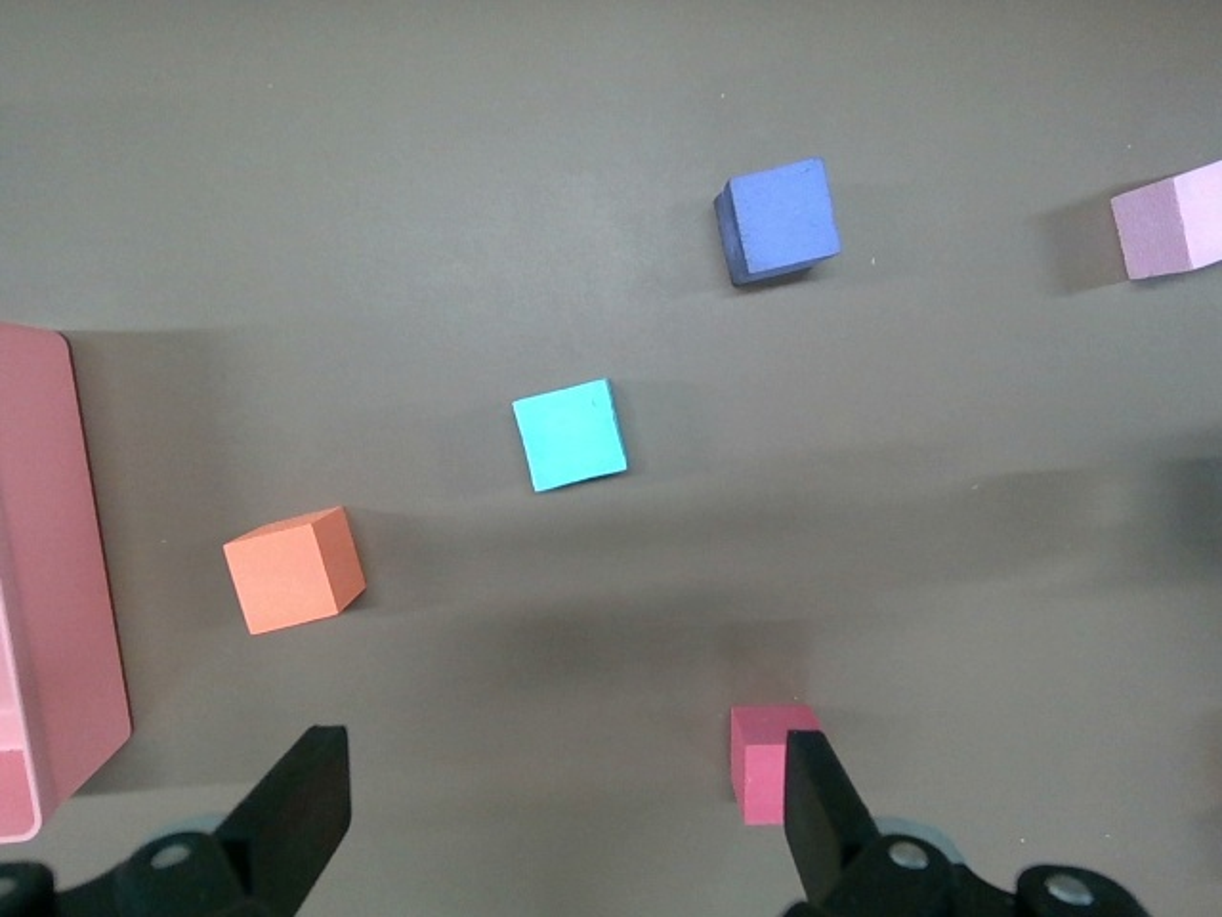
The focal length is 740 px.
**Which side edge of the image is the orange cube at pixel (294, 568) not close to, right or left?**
right

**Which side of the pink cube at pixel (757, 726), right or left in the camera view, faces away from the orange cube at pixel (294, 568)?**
right

